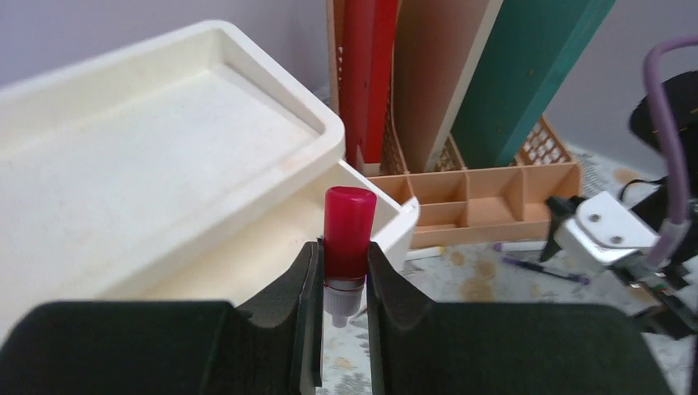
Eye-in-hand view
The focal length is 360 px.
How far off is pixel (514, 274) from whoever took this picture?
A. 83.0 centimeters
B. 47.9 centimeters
B
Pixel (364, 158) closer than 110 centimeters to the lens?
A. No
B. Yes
B
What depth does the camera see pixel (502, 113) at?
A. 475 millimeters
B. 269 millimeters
A
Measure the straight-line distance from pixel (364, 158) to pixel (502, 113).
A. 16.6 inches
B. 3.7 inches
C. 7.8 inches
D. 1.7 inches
C
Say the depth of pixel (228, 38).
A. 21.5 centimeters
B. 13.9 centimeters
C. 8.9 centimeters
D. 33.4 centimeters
D
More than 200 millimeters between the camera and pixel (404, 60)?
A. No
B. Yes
B
